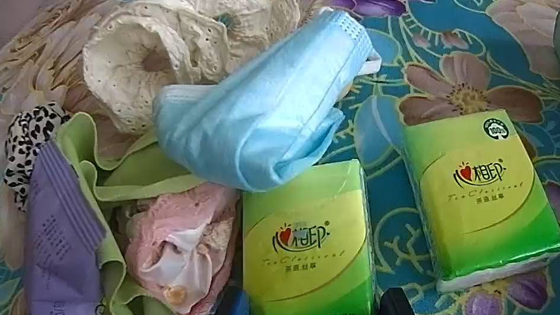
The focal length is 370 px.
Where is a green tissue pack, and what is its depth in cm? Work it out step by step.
Position in the image: (306, 249)
Edge pixels: (243, 259), (371, 247)
Apparent span = sqrt((371 - 243)^2 + (259 - 247)^2) = 129 px
Actual span ≈ 4.4 cm
Distance from the camera = focal length * actual span / apparent span = 370 * 4.4 / 129 = 12.6 cm
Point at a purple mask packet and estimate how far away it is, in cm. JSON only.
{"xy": [66, 249], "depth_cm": 10.2}
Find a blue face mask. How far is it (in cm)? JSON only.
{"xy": [261, 114], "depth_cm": 11.3}
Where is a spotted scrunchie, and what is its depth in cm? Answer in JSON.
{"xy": [27, 143], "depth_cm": 16.8}
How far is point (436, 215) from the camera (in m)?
0.12
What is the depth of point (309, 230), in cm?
12.2
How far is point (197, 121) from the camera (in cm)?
11.2
